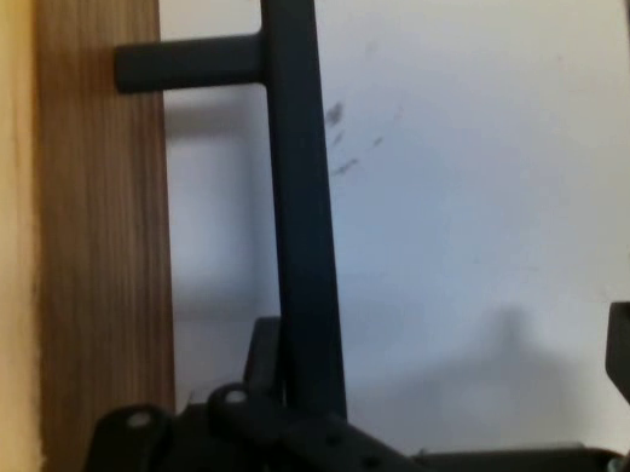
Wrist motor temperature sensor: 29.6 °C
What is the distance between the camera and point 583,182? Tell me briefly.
10.0 in from the camera.
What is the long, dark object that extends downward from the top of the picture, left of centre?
It is a black bar-style handle.
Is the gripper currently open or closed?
The gripper appears to be open, with its fingers set apart.
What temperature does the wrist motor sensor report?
The wrist motor sensor reports a temperature of 29.6 °C.
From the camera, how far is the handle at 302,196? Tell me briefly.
7.3 in, roughly.
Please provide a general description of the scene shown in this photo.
A dark bar-shaped handle with a short post extends from the top of the view toward the bottom, joined to a wooden surface on the left. Behind it is a pale, smooth surface with a few dark smudges and soft shadows. Parts of a black robotic gripper are visible along the bottom and at the right edge.
